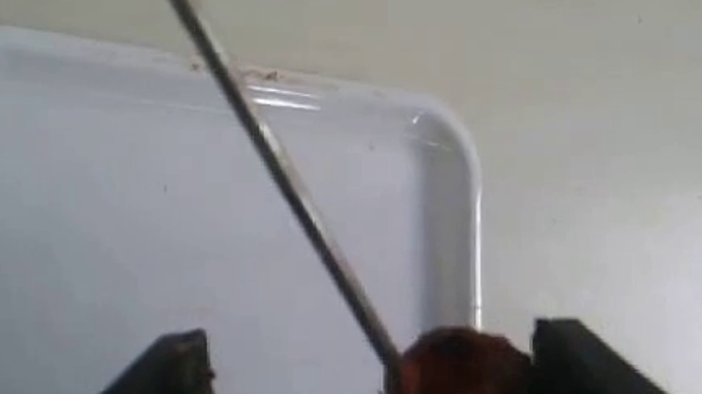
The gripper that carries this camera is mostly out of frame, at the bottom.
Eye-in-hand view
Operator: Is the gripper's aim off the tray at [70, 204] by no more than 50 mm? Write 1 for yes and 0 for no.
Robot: 0
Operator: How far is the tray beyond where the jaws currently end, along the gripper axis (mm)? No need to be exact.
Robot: 119 mm
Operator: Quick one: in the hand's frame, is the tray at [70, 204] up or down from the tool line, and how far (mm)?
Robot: 21 mm down
